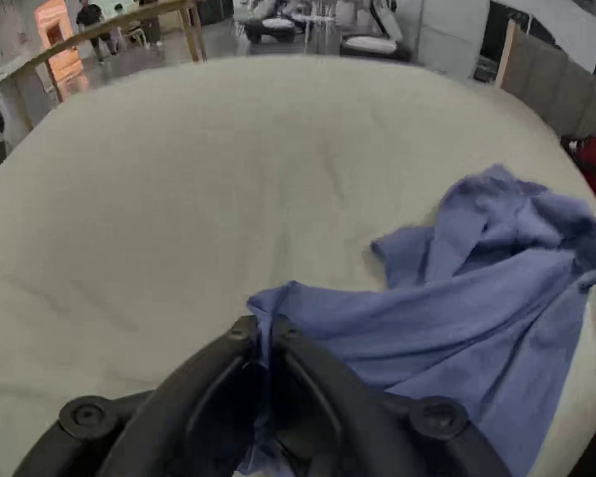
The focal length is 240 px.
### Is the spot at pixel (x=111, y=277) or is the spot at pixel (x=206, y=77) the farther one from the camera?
the spot at pixel (x=206, y=77)

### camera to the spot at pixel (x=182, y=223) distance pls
around 0.235 m

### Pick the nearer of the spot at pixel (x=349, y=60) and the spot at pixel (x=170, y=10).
the spot at pixel (x=349, y=60)

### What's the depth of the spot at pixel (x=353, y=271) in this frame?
around 0.217 m

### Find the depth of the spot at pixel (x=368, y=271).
around 0.218 m

